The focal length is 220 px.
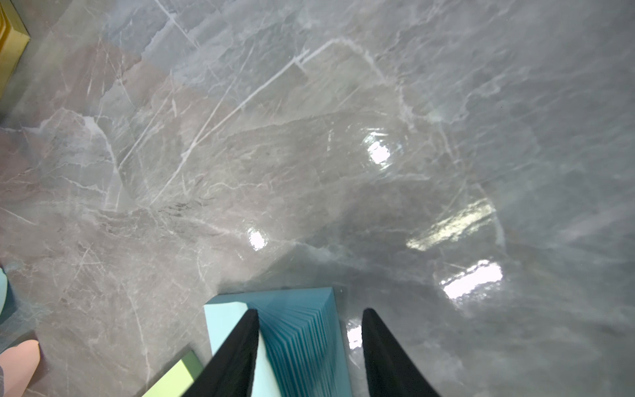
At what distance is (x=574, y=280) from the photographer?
90mm

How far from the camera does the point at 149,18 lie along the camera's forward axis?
15.0cm

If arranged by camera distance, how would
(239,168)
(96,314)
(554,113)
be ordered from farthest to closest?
(96,314), (239,168), (554,113)

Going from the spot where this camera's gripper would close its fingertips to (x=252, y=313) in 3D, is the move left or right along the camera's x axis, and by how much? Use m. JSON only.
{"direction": "left", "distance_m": 0.024}

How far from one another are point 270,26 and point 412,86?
8.4 cm

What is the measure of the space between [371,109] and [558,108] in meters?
0.073

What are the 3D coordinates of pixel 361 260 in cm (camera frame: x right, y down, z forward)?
(2.6, 3.2, 11.5)

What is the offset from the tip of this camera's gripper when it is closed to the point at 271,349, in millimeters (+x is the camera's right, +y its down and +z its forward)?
(-15, 2, -14)

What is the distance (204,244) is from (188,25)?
131 millimetres

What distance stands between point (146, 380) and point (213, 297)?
93 millimetres

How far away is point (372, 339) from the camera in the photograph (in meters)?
0.080

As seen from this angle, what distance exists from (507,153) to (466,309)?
0.067 meters

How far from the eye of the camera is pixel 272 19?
0.124 meters

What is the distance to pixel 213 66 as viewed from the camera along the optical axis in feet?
0.449

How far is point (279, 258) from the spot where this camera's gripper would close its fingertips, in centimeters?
4.1

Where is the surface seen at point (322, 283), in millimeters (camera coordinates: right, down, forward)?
(6, 45, 121)

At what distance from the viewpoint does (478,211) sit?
9.9cm

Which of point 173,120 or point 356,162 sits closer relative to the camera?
point 356,162

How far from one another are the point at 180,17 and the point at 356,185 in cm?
15.0

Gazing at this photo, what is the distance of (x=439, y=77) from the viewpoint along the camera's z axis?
101 mm

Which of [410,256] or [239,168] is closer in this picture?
[410,256]

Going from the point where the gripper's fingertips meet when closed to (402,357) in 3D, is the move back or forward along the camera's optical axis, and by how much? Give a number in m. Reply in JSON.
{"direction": "back", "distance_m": 0.028}

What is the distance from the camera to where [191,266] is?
14.7cm

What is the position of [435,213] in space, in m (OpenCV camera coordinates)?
(0.058, 0.009, 0.104)

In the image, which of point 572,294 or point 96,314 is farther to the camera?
point 96,314

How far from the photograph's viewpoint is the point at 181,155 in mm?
146

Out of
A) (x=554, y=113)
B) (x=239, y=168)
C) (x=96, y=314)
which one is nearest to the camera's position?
(x=554, y=113)
